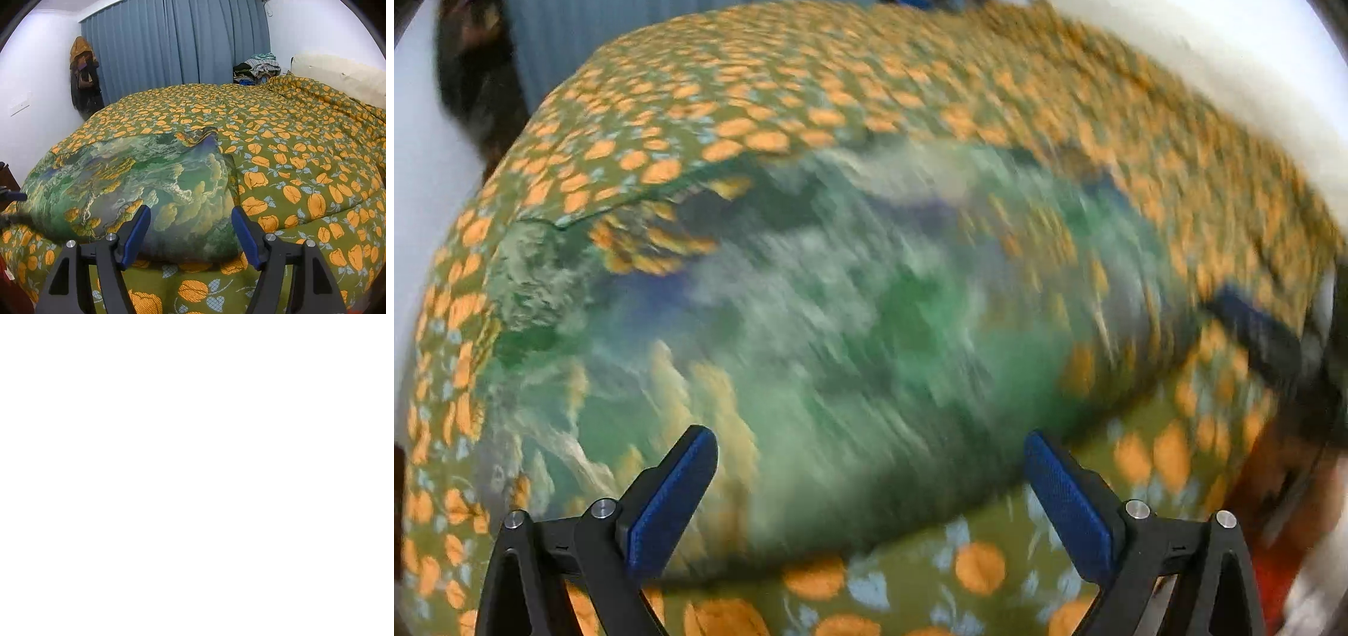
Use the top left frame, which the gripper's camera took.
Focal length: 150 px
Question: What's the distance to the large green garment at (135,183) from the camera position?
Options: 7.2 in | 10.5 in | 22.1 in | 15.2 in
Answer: 7.2 in

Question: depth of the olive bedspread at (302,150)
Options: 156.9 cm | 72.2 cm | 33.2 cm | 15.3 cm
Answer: 33.2 cm

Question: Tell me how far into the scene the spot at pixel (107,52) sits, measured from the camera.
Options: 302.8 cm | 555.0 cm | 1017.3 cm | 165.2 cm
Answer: 165.2 cm

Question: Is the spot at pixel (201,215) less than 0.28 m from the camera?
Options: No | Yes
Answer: Yes

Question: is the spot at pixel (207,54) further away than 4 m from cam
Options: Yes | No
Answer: No

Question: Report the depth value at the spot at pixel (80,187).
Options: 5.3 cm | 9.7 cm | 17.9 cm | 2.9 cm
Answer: 17.9 cm

